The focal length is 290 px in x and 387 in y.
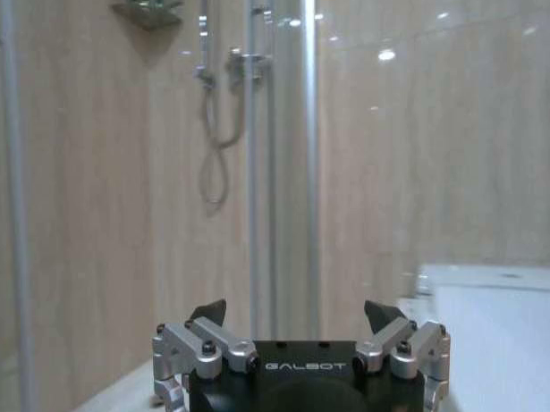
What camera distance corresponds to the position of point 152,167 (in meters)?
1.474

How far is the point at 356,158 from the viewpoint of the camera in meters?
1.101

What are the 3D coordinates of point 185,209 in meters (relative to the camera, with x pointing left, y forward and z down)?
(0.430, 1.408, 0.014)

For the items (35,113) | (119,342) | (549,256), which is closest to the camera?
(549,256)

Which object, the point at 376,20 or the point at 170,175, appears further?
the point at 170,175

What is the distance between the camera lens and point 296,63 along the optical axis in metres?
1.114

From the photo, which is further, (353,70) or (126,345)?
(126,345)

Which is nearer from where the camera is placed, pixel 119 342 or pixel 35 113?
pixel 35 113

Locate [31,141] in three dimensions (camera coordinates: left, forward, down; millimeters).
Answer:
(843, 1018, -167)

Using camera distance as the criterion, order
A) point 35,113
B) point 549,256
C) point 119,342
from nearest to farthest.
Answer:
point 549,256 < point 35,113 < point 119,342

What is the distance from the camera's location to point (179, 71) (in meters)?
1.416

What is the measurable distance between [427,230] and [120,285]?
1.292 meters

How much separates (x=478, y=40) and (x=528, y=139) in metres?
0.288

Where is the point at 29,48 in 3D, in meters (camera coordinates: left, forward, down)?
(0.845, 1.020, -0.407)

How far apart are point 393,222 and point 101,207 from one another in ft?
3.897

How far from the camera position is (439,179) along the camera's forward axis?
39.07 inches

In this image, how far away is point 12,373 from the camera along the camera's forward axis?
2.134 ft

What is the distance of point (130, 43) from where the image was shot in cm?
137.5

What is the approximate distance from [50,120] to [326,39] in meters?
1.056

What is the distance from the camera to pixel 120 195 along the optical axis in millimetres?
1312

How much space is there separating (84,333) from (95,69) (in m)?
0.815

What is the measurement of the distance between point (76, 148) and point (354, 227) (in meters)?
1.110

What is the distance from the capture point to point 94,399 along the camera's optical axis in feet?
3.880
